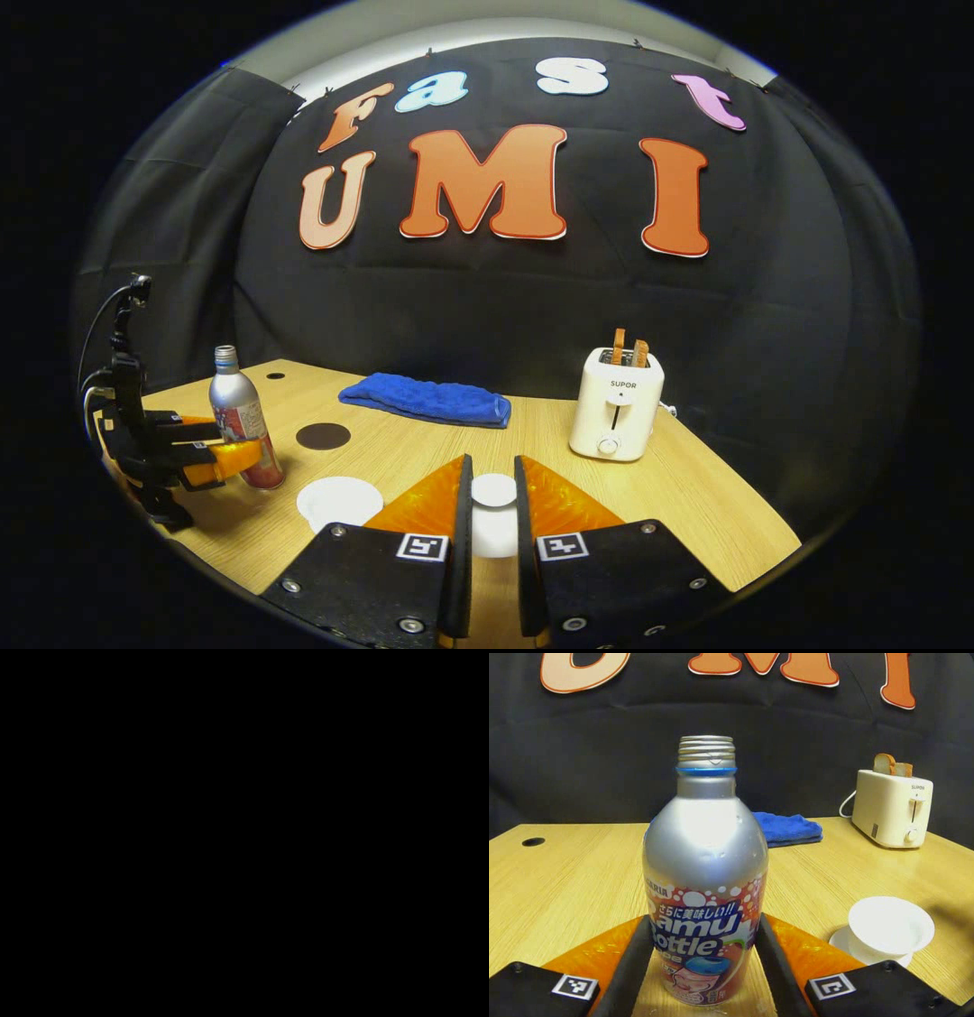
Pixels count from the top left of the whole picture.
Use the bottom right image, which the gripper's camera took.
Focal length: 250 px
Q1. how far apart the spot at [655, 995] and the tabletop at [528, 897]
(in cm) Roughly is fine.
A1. 23 centimetres

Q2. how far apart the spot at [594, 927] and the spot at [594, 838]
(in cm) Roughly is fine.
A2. 30 centimetres

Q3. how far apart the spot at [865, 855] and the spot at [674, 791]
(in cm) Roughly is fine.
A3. 43 centimetres

